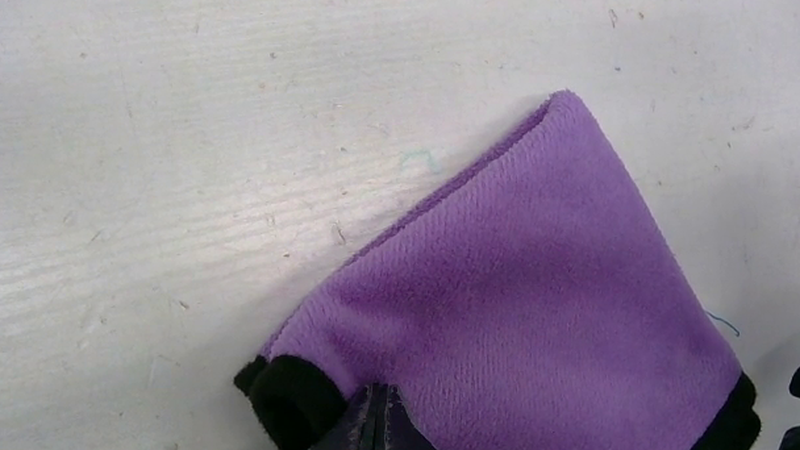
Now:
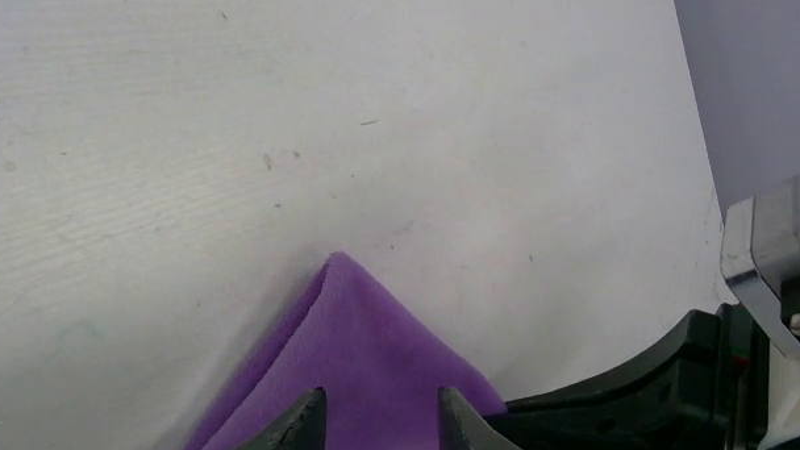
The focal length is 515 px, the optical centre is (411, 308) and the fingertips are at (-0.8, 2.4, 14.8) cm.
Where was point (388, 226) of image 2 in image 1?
[727, 119]
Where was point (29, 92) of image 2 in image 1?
out of view
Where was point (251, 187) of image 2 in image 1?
[594, 43]
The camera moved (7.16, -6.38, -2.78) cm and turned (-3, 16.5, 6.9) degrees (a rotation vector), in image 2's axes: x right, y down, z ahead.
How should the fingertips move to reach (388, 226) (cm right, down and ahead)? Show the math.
In image 1: (727, 119)
Lens distortion: small
Without the rotation = (727, 119) rotated by (3, -16.5, -6.9) degrees = (531, 86)
Disparity in x = 531 - 388 = 143 px
Pixels from centre = 531 - 411 = 120 px
Depth = (focal length * move right - pixels from centre * move ahead) / disparity = (515 * 7.16 - 120 * (-2.78)) / 143 = (3687.4 - (-333.6)) / 143 = 4021 / 143 = 28.1 cm
Right of the camera = (x - centre x) * depth / focal length = (388 - 411) * 28.1 / 515 = -1.3 cm
Down from the camera = (y - centre y) * depth / focal length = (226 - 308) * 28.1 / 515 = -4.5 cm
Offset = (right, down, depth) - fingertips = (-1.3, -4.5, 28.1) - (-0.8, 2.4, 14.8) = (-0.5, -6.9, 13.3) cm
Would the fingertips close on that exact spot? no
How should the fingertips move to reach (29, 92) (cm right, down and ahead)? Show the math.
In image 1: out of view, so can't triangulate
Depth by eye: about 18.2 cm
Right of the camera: about -13.7 cm
Down from the camera: about -7.7 cm
Offset = (right, down, depth) - fingertips = (-13.7, -7.7, 18.2) - (-0.8, 2.4, 14.8) = (-12.9, -10.1, 3.4) cm
Would the fingertips close on that exact spot? no
